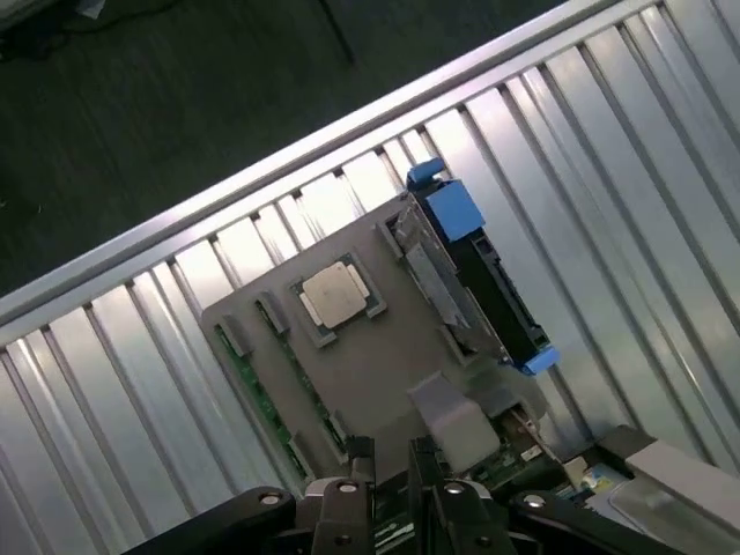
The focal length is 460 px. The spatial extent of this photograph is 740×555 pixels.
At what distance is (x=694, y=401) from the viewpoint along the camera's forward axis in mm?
382

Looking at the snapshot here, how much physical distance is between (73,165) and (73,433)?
110.4 centimetres

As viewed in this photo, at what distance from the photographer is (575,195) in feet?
1.276

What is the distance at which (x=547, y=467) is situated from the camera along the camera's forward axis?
0.301 meters

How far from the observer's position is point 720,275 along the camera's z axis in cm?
38.6

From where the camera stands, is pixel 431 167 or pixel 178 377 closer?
pixel 431 167

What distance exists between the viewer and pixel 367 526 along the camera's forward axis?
90 mm

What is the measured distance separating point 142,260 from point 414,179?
0.876 feet

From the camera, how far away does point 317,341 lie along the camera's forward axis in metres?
0.361

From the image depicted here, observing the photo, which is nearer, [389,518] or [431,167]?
[431,167]

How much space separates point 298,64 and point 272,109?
0.148m

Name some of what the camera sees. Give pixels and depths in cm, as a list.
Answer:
- hard drive (486, 279): 22.8 cm
- square silver processor chip (333, 293): 36.0 cm
- grey holder tray (370, 370): 37.2 cm

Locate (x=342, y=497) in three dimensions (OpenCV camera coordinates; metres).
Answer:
(-0.006, 0.048, 0.102)

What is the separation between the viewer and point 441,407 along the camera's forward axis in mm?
273

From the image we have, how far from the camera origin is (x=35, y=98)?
48.65 inches

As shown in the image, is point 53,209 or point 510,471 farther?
point 53,209

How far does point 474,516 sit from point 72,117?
1.497 m

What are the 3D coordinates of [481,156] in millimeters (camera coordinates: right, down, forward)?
(96, -108, 389)
